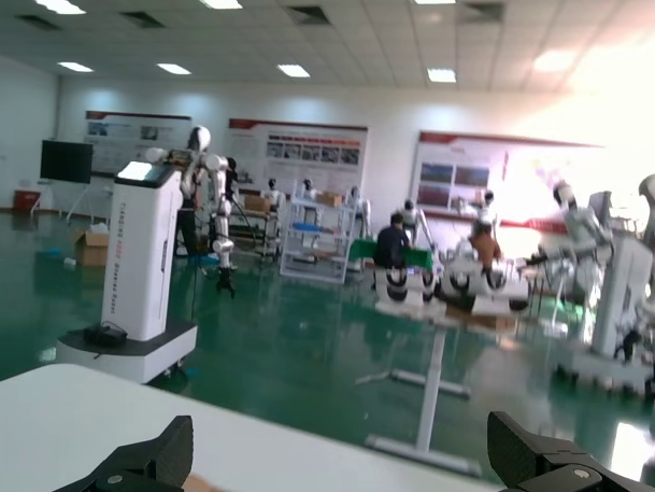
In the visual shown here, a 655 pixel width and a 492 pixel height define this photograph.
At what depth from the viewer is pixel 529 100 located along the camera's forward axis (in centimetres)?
542.2

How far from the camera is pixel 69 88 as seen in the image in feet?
20.655

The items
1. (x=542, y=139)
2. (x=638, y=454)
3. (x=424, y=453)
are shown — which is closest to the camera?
(x=424, y=453)

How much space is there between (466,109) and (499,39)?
1295mm

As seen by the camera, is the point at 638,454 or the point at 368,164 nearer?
the point at 638,454

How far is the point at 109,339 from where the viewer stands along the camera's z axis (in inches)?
79.94

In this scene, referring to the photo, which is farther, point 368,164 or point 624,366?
point 368,164

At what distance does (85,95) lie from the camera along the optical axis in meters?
6.253

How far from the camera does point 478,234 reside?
4.918m

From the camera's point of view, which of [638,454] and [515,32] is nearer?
[638,454]

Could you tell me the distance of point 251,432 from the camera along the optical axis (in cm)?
72.8

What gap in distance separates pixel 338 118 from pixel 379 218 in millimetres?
1500

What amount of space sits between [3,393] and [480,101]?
5857 mm

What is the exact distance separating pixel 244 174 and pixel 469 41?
3.202 m

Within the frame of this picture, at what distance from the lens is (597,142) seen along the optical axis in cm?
520.4

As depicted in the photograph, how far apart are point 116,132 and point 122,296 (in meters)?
4.748

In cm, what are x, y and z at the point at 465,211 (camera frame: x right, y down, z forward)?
(174.8, -43.8, 536.5)

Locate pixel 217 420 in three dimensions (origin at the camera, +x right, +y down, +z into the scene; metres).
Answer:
(-0.197, 0.313, 0.751)

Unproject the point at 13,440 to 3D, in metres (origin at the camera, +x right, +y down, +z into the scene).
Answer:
(-0.472, 0.292, 0.621)

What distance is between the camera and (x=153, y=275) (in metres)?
2.118

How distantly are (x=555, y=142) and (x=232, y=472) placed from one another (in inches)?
228.79

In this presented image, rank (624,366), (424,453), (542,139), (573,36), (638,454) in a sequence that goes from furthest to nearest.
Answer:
(542,139), (573,36), (624,366), (638,454), (424,453)

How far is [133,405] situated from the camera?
768 mm
